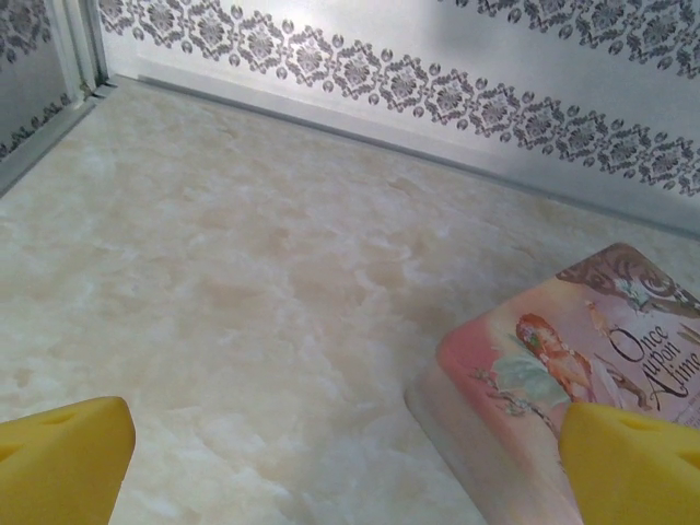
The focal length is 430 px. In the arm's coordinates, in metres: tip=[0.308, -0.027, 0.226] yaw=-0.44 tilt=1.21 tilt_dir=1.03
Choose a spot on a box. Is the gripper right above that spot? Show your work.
Box: pixel (569, 361)
Spot straight below the gripper: below the image
Error right in the image ≈ 0.185 m
Error up in the image ≈ 0.110 m
Image right, in the arm's axes = (cos(yaw), sin(yaw)) = (cos(-0.44), sin(-0.44)) = (0.905, -0.426)
Image up, in the arm's axes = (-sin(yaw), cos(yaw)) = (0.426, 0.905)
Move = error right × image right + error up × image up = 0.185 × (0.905, -0.426) + 0.110 × (0.426, 0.905) = (0.214, 0.021) m
Target = tip + move = (0.308, -0.027) + (0.214, 0.021) = (0.522, -0.006) m
Length of the move = √(0.214² + 0.021²) = 0.215 m
Lined up (within 0.02 m)? 0.215 ≥ 0.02, so no
